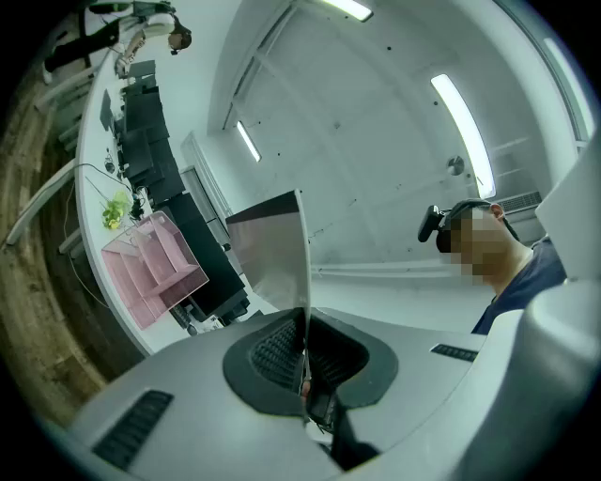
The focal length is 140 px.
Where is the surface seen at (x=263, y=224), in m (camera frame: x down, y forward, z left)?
(-0.012, 0.115, 0.032)

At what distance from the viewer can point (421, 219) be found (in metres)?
1.715

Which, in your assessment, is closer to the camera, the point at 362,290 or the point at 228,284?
the point at 228,284

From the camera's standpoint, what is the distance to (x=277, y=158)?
10.061 feet

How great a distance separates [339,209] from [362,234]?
0.663 m

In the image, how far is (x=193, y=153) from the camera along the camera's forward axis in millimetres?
2962

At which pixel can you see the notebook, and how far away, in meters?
(277, 253), 0.112 meters

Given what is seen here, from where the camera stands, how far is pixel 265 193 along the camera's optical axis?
3.755 m

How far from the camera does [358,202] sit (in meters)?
2.320

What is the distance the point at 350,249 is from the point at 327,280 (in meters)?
0.887

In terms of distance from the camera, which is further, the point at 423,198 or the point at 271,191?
the point at 271,191

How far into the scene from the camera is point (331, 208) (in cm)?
279.1

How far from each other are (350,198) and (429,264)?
1.612 meters

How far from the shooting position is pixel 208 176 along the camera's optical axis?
3.072 metres

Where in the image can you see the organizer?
(155,267)

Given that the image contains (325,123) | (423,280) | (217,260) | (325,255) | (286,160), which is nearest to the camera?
(217,260)

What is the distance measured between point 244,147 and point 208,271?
13.083ft

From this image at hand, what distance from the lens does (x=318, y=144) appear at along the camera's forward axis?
7.344 feet

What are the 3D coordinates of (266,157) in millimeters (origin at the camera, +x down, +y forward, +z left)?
(-2095, 3249, 888)
